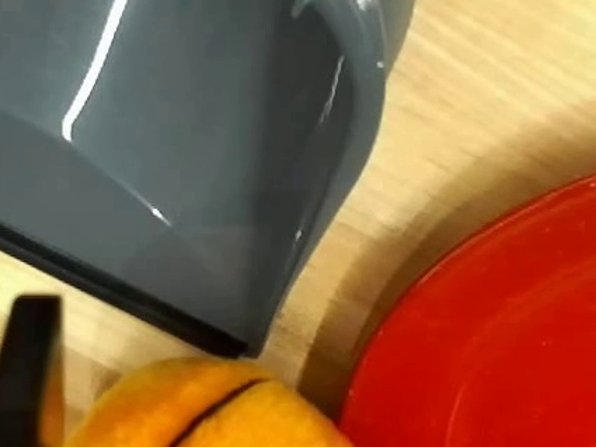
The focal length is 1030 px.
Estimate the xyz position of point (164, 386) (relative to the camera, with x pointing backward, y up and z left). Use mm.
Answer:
(-358, -57, 47)

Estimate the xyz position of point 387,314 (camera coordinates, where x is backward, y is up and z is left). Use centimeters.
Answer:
(-38.7, -3.4, -3.2)

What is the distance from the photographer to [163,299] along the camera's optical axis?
1.271 feet

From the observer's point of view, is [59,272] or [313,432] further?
[59,272]

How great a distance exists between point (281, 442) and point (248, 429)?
1.1 centimetres

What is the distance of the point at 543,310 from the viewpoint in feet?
1.220

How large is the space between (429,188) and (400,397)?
7.6 centimetres

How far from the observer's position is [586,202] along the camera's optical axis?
1.089 feet

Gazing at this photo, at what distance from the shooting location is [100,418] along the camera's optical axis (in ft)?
1.177

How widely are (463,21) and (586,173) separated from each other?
6.7cm

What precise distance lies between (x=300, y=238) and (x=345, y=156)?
0.055 metres

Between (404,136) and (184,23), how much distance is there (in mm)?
83

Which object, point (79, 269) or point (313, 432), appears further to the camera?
point (79, 269)

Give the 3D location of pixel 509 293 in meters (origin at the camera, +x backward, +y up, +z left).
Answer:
(-0.359, -0.024, -0.070)

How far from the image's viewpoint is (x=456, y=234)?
0.370m

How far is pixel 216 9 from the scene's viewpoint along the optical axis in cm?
33.1

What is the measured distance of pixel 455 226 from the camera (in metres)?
0.369

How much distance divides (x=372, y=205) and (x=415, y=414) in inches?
3.09

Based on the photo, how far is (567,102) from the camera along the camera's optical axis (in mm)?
345

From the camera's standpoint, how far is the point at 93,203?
1.211ft
